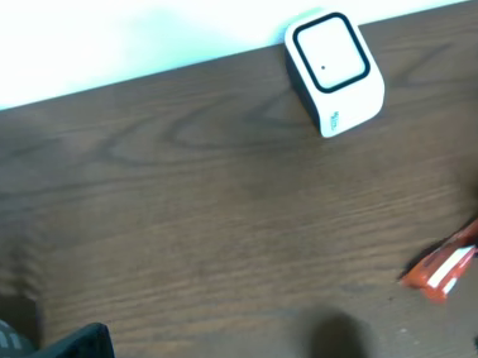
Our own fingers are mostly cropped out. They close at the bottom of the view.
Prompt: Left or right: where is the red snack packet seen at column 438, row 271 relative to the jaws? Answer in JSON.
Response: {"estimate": "right"}

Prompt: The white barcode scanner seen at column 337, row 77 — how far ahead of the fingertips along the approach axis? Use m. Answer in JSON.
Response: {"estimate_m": 0.42}

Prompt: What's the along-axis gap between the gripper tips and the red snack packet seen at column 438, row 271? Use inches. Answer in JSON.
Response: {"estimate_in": 12}

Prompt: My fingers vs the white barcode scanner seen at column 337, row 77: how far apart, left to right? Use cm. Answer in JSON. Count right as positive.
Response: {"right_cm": 4}

